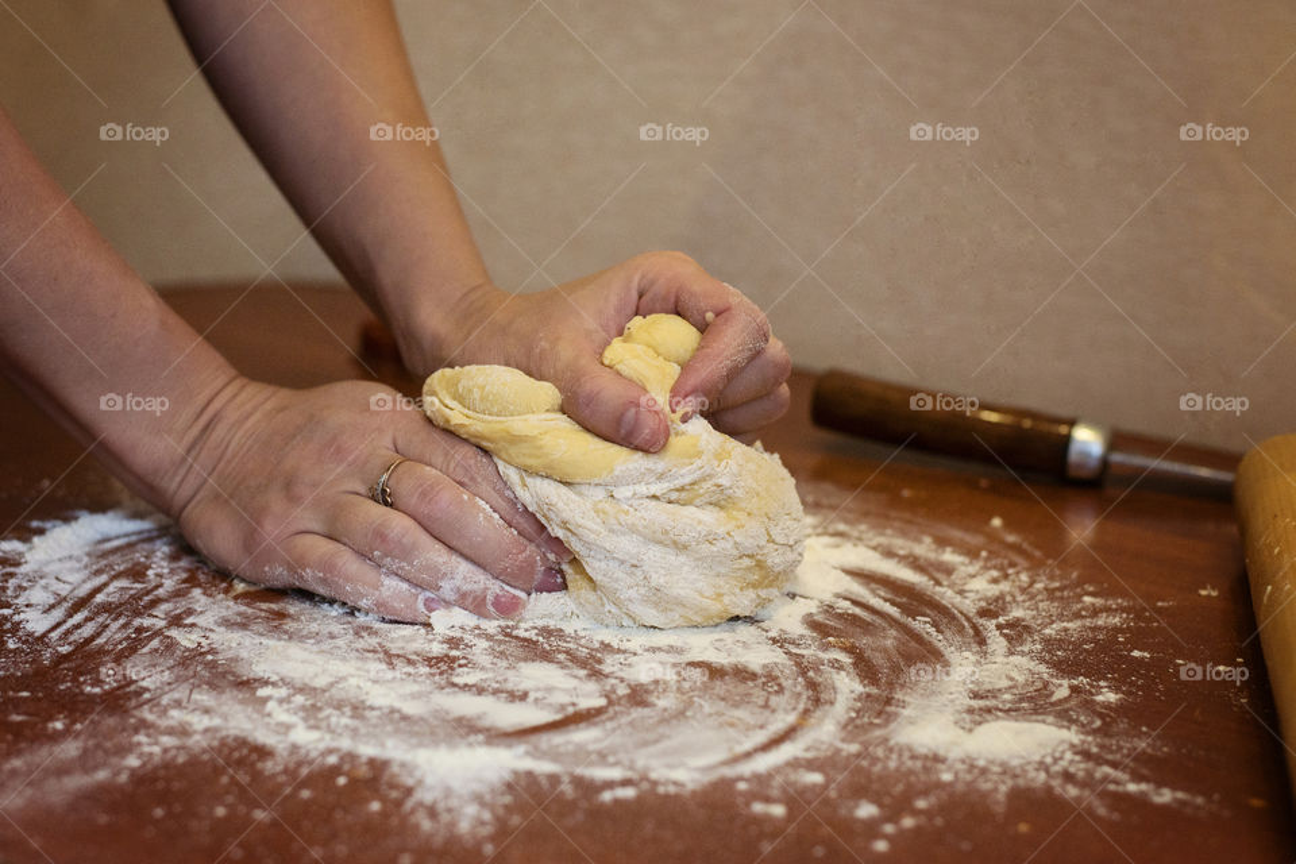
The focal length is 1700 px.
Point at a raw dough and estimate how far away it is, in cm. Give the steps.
Location: (635, 498)
Edges: (443, 369), (780, 590)
Apparent size = √((780 - 443)² + (590 - 369)²) = 403 px
Physical size ≈ 16.5 cm
Distance from the camera = focal length · physical size / apparent size = 1700 · 16.5 / 403 = 69.6 cm
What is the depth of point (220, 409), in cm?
74.9
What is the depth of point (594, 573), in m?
0.69
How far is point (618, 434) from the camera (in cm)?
68.6
